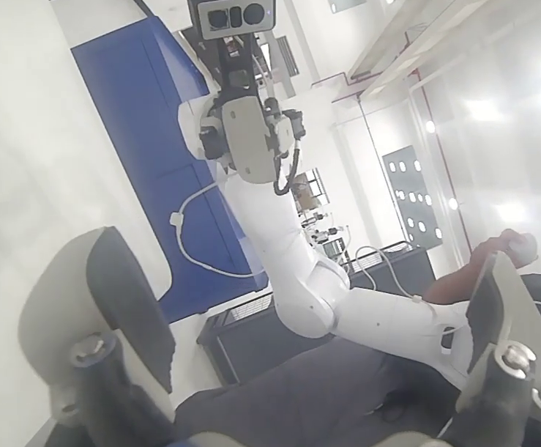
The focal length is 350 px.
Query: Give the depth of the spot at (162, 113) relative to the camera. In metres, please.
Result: 0.788 m
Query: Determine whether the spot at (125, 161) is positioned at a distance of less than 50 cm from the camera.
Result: Nope
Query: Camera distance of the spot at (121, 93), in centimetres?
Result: 78.1 cm
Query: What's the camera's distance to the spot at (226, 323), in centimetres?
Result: 254.4 cm
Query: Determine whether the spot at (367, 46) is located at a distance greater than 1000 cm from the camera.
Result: Nope
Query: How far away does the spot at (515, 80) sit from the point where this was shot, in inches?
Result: 170.6 in
